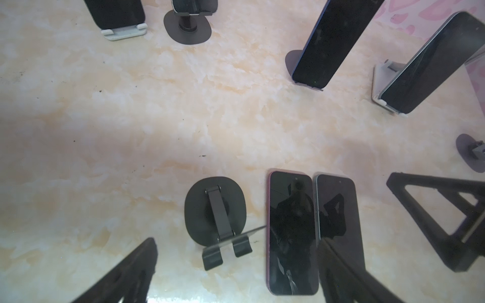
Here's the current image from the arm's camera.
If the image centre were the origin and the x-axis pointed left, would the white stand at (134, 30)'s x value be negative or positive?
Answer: positive
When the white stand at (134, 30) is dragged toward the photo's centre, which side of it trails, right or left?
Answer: left
